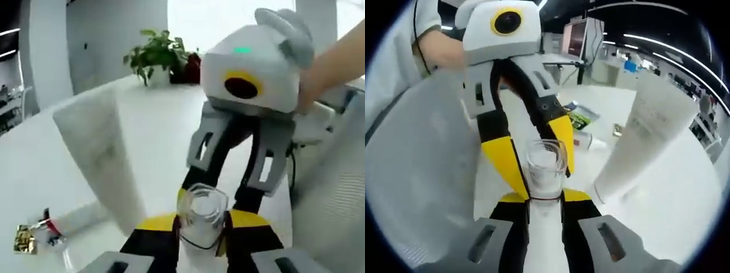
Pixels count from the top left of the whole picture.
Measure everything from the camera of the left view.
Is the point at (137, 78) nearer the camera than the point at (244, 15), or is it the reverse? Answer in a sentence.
It looks like the point at (137, 78) is nearer.
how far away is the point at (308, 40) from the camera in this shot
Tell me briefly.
76 millimeters from the camera.
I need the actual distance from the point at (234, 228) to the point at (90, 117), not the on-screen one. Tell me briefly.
Around 117 millimeters, point to point.
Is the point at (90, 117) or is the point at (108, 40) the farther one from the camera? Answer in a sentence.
My answer is the point at (108, 40).
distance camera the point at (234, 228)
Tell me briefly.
82 millimeters, roughly.
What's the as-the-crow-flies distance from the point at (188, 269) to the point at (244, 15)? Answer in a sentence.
It comes to 2470 millimeters.
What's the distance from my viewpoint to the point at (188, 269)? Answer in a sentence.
That's 157 millimeters.
